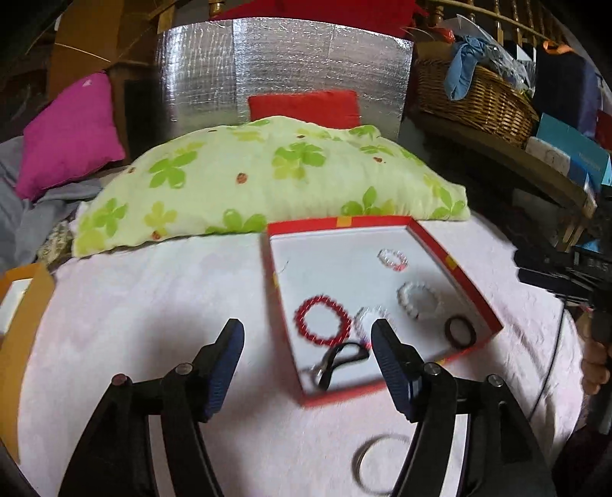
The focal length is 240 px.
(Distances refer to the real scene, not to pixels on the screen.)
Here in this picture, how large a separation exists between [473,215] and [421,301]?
0.486 m

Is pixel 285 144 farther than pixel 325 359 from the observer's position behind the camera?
Yes

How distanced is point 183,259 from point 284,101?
2.327 feet

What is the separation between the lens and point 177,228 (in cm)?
34.2

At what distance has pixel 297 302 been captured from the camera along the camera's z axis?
0.894 feet

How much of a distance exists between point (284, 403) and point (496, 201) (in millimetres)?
1031

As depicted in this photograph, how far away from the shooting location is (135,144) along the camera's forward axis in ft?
2.046

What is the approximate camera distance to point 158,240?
1.143 feet

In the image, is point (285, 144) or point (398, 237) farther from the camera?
point (285, 144)

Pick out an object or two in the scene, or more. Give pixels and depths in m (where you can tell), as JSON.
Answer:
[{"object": "clear bead bracelet", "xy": [369, 317]}, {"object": "red bead bracelet", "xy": [322, 320]}, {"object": "magenta cushion", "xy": [69, 134]}, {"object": "green floral pillow", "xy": [260, 184], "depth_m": 0.360}, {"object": "wicker basket", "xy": [474, 99], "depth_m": 0.433}, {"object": "orange box", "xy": [19, 317]}]

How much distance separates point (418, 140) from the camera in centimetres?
90.4

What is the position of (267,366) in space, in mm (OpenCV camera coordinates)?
(-37, 103, 214)

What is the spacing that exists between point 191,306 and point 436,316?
0.307m

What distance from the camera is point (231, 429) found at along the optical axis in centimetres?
16.1

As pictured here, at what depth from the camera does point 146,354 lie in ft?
0.655

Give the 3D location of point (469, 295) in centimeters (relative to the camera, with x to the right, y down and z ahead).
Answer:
(24.0, 4.9, 28.1)

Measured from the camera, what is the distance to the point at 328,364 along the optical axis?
0.210 m

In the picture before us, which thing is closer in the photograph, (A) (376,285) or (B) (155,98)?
(A) (376,285)
